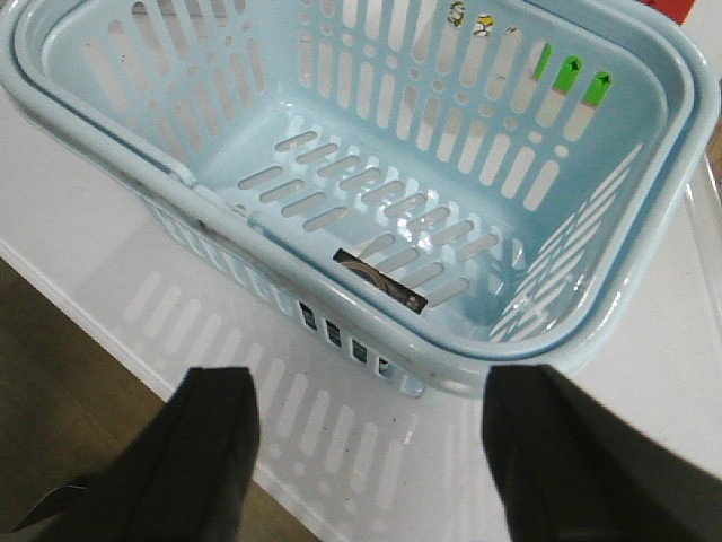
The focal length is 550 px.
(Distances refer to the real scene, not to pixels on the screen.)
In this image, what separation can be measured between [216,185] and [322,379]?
0.583ft

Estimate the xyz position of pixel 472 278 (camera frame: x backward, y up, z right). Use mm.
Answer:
(-416, -15, 86)

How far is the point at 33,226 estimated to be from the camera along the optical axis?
0.431m

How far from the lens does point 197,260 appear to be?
422 millimetres

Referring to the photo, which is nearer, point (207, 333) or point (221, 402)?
point (221, 402)

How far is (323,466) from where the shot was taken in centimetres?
35.7

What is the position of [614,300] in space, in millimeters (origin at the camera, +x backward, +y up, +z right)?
(-211, -16, 97)

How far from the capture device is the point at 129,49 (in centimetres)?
33.2

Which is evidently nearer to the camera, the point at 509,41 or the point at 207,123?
the point at 509,41

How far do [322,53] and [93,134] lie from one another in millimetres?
230

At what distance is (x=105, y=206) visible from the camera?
0.441 meters

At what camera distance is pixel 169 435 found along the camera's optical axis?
89 mm

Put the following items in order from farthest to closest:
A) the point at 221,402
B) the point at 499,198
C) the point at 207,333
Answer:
the point at 499,198, the point at 207,333, the point at 221,402

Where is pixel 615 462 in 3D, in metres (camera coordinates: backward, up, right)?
(-0.076, -0.028, 0.035)

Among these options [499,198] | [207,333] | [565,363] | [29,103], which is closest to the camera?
[565,363]

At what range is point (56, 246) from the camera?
423 mm

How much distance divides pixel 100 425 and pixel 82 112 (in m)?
1.070

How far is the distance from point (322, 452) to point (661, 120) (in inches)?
10.75

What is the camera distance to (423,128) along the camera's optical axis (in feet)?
1.392

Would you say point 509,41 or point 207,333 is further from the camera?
point 207,333

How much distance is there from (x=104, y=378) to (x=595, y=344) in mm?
1195

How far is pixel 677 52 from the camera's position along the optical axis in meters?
0.278

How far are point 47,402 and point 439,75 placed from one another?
113.9 centimetres
